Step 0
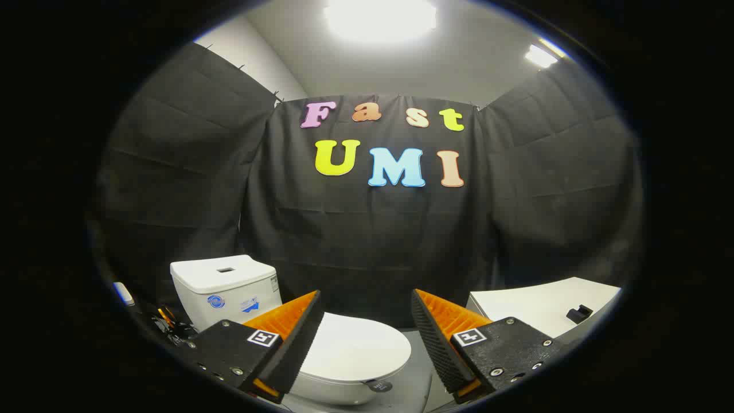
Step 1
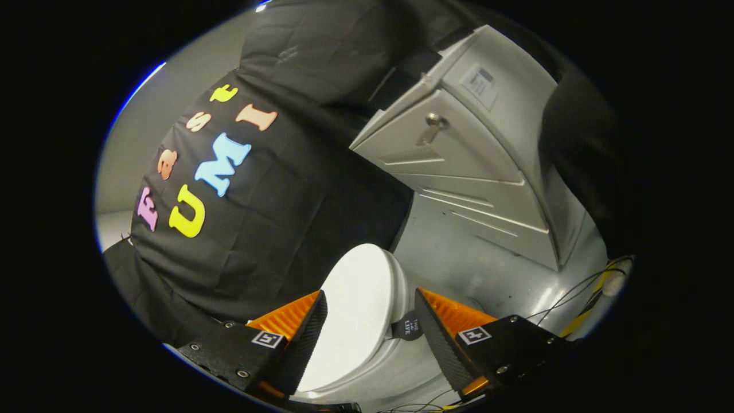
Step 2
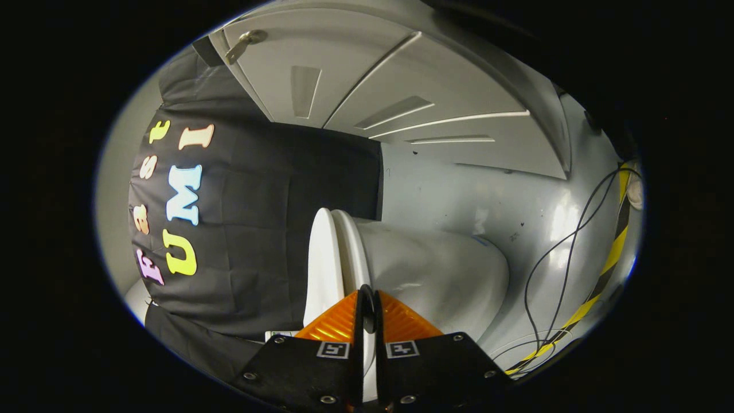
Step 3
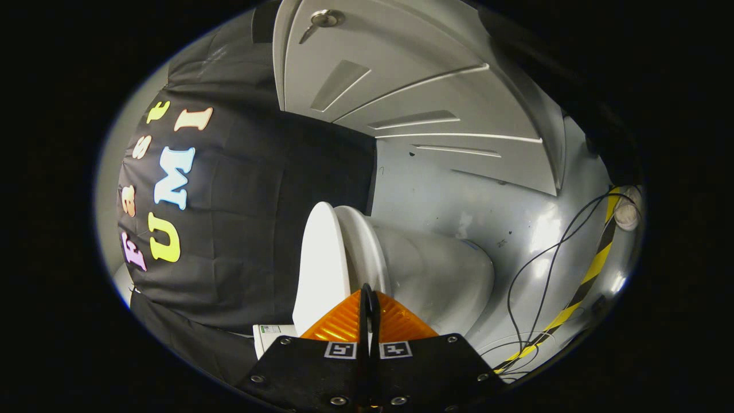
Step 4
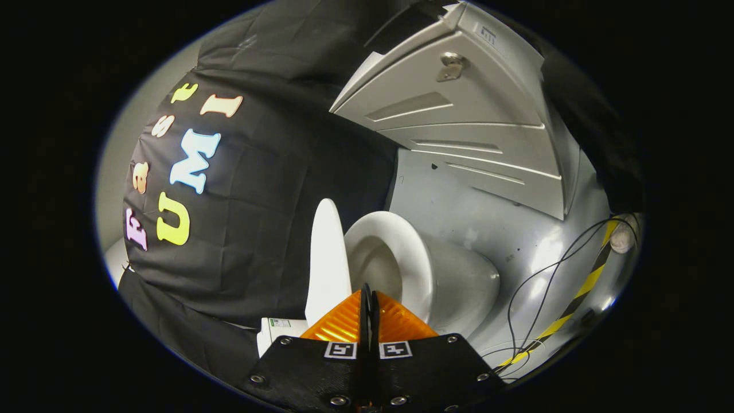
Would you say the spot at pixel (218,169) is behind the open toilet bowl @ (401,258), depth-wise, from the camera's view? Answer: yep
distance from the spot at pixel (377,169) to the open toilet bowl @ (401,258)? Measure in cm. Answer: approx. 95.0 cm
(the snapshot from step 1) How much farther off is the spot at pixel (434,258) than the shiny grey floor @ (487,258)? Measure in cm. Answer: approx. 22.6 cm
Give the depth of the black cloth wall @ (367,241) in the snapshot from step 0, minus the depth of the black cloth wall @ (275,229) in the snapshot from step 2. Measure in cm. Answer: 20.5 cm
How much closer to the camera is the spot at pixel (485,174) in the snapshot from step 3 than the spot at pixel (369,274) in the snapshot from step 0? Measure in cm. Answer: 63.8 cm
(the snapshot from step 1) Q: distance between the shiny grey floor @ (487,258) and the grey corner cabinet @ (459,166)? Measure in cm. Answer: approx. 53.6 cm
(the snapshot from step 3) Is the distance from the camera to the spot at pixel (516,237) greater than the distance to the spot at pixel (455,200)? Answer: nope
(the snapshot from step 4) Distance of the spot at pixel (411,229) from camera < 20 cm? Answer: nope
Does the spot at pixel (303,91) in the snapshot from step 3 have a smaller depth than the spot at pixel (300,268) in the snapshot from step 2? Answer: yep
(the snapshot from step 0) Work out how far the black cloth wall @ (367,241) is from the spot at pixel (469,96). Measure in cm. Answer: approx. 233.5 cm
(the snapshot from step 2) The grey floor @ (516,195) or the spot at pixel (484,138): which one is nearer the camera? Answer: the spot at pixel (484,138)
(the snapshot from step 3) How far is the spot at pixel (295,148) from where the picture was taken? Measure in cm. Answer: approx. 91.2 cm
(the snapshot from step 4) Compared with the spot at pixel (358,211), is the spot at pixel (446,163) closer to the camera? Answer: yep
